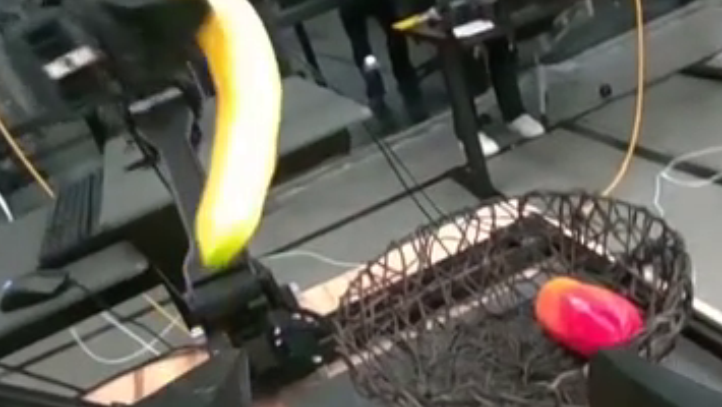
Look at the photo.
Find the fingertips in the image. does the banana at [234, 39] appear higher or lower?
higher
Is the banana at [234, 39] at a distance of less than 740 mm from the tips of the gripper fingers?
yes
